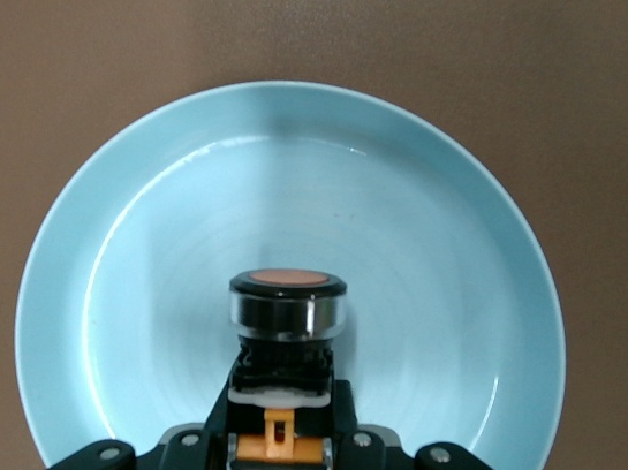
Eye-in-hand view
The direct distance between the plate near (x=289, y=179) and the surface at (x=272, y=63) works out to 44 millimetres.
From the lens, the plate near (x=289, y=179) is about 157 millimetres away.
distance from the surface at (x=486, y=42) to the surface at (x=195, y=51) is roughly 104 millimetres
From the viewpoint of this photo, the surface at (x=195, y=51) is 166 millimetres away.
In camera coordinates, the surface at (x=272, y=63) has a depth of 164 millimetres.
The depth of the surface at (x=101, y=92) is 170 millimetres.
The distance from the camera to the surface at (x=486, y=42) is 157 millimetres.
